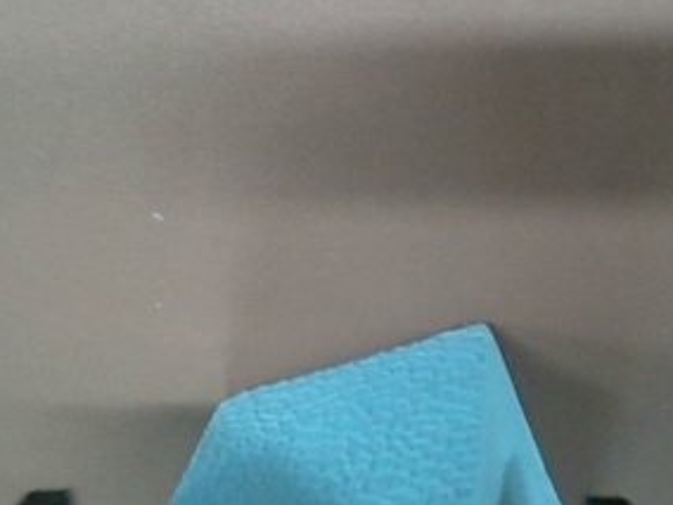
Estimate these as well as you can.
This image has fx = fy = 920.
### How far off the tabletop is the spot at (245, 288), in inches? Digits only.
0.0

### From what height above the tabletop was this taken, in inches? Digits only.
6.7

